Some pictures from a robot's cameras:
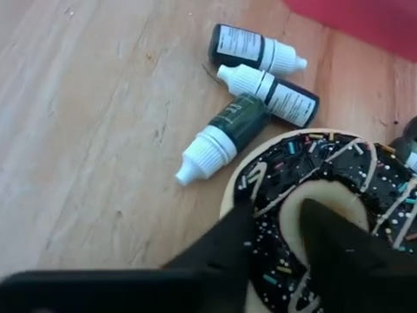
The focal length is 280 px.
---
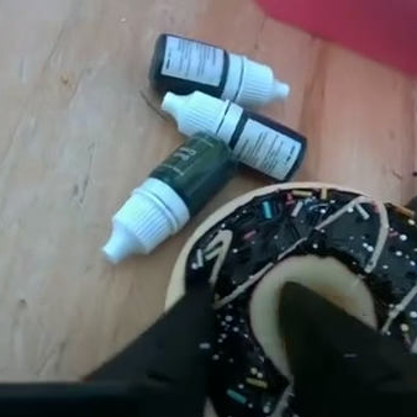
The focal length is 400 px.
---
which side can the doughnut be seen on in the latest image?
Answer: Right
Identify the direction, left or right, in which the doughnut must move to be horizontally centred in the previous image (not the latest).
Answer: Left
